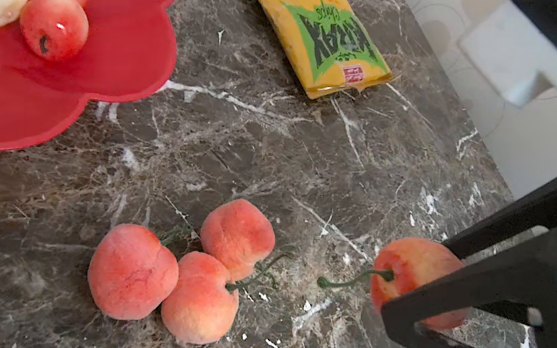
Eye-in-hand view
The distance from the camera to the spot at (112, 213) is 244 millimeters.
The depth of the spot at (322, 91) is 408 millimeters.
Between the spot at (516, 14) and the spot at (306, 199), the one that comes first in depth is the spot at (516, 14).
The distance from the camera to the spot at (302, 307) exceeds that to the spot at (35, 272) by 103 millimeters.
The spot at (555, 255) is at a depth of 145 millimeters.
